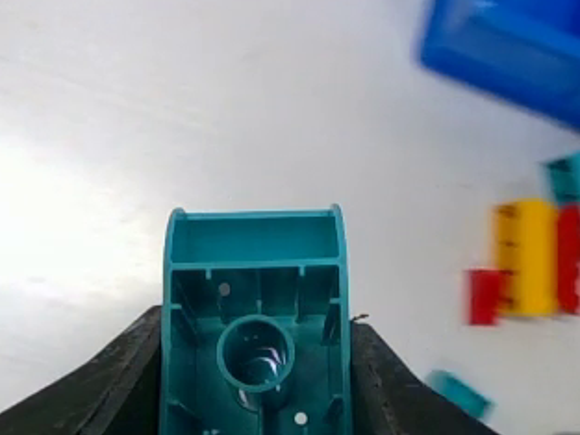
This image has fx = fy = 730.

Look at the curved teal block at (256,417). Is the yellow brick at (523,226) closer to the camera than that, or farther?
Farther
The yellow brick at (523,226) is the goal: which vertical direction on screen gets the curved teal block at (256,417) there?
Up
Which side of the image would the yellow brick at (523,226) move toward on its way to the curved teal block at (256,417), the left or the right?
Left
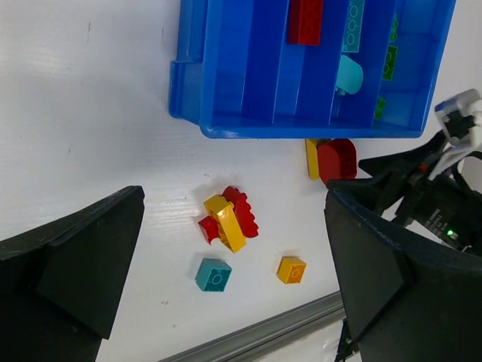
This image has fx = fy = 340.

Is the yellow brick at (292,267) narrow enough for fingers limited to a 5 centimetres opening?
Yes
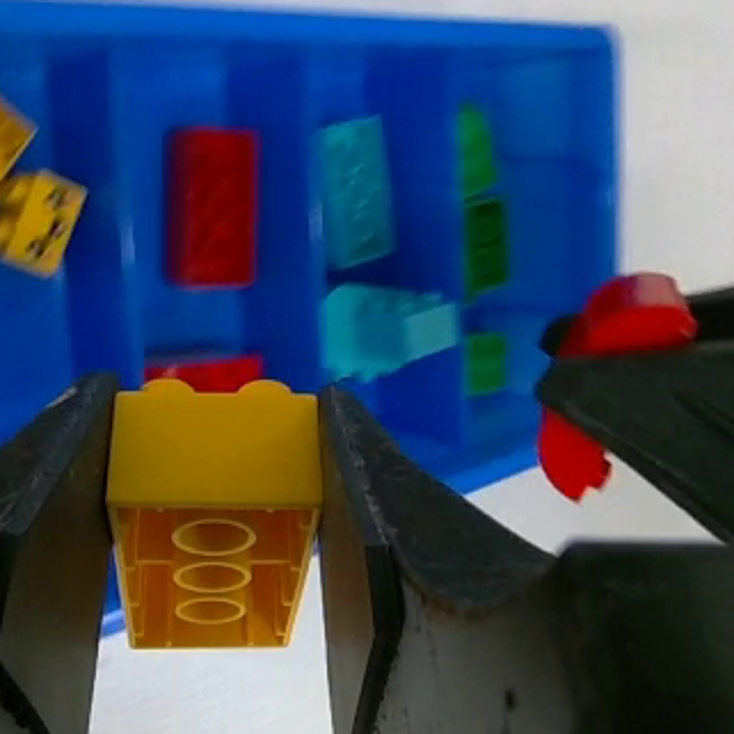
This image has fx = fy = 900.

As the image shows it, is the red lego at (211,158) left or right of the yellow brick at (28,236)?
Right
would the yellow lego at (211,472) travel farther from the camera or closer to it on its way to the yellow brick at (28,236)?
Farther
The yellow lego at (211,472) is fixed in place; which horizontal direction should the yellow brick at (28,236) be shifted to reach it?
Right
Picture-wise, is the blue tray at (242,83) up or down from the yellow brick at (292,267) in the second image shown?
Up
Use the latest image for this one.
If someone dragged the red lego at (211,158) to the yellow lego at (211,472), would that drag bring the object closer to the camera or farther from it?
Closer
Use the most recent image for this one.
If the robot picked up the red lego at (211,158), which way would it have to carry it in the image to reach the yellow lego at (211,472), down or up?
Down
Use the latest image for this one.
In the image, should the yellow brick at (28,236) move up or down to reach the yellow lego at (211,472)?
Down
